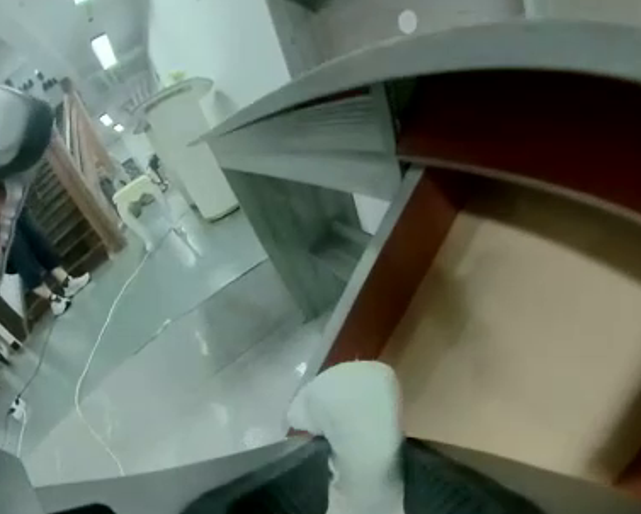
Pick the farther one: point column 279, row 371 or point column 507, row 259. Point column 279, row 371.
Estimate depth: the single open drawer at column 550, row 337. About 4 in.
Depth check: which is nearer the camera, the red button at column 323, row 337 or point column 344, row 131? This image doesn't seem to have a red button in it.
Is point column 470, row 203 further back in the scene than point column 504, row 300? Yes.
